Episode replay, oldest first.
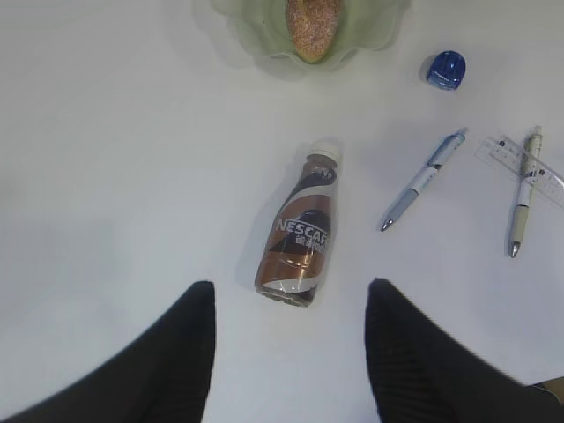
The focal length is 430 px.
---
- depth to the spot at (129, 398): 67 mm
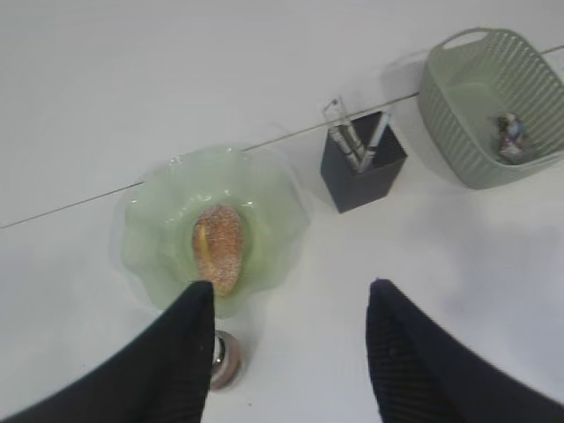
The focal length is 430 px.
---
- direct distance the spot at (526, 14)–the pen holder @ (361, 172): 469 mm
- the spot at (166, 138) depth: 641 mm
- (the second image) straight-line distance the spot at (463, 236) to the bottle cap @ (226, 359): 354 mm
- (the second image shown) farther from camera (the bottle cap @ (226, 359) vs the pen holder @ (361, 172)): the pen holder
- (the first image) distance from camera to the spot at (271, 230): 415 mm
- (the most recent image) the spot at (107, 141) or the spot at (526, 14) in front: the spot at (107, 141)
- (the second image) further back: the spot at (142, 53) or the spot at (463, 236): the spot at (142, 53)
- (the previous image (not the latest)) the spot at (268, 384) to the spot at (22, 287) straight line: 269 mm
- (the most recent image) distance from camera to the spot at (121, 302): 533 mm
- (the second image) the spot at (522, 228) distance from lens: 579 mm
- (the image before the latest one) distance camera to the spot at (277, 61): 509 mm
